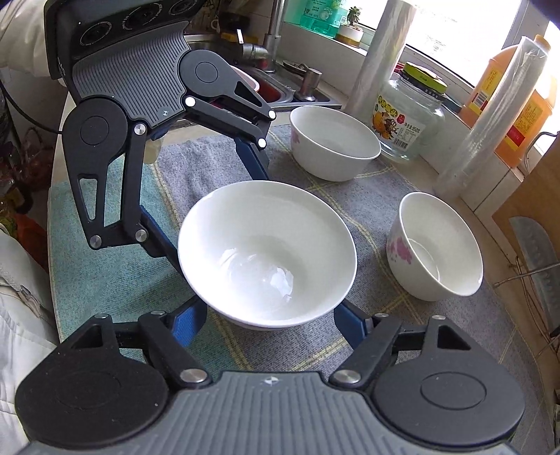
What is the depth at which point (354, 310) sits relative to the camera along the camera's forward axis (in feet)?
0.38

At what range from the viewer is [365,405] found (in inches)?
1.68

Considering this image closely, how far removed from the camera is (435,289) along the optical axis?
17.5cm

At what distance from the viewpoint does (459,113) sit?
32.0 cm

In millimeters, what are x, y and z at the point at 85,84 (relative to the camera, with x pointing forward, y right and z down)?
(100, -106, -89)

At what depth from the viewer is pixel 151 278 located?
0.18 m

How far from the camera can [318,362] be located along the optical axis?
17.0 centimetres

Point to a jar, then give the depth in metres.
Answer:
(409, 118), 0.299 metres

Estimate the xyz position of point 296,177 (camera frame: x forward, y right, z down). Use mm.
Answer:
(279, 29, -68)

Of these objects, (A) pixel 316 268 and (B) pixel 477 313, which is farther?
(B) pixel 477 313

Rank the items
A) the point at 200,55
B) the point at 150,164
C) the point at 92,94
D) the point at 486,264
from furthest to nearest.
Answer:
1. the point at 486,264
2. the point at 150,164
3. the point at 200,55
4. the point at 92,94

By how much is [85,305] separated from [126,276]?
0.04 m

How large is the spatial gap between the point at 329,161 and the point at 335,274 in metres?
0.14

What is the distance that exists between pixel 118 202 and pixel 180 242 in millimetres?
125

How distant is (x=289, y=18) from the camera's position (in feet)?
1.70

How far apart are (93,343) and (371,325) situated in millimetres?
110

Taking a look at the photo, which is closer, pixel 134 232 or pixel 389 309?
pixel 134 232

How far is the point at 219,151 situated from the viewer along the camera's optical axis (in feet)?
0.90
